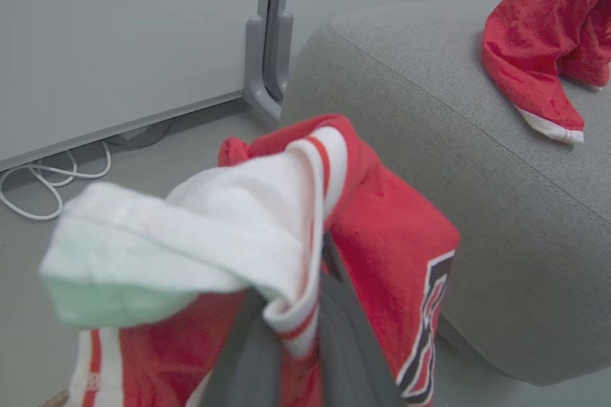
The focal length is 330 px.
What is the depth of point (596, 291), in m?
0.285
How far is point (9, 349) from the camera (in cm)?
42.5
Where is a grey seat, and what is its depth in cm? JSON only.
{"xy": [588, 220], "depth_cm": 28.6}
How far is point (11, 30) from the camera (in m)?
0.425
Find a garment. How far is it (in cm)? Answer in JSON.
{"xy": [554, 24], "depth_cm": 33.4}
